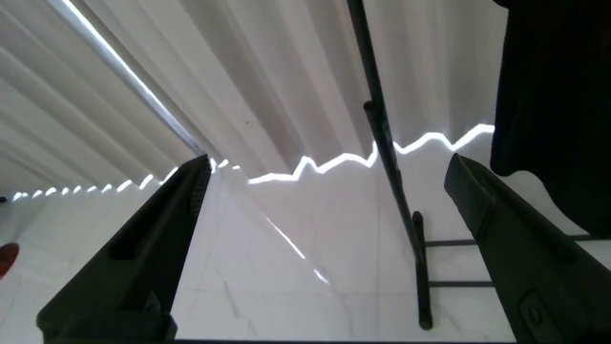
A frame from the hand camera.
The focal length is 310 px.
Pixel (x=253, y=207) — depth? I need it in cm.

149.3 cm

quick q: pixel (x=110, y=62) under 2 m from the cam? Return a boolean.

true

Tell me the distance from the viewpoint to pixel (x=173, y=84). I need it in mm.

1223 mm

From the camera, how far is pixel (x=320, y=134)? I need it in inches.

55.6 in

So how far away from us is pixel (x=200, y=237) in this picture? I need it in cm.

150.7 cm

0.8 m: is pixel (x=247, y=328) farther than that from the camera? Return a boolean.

true

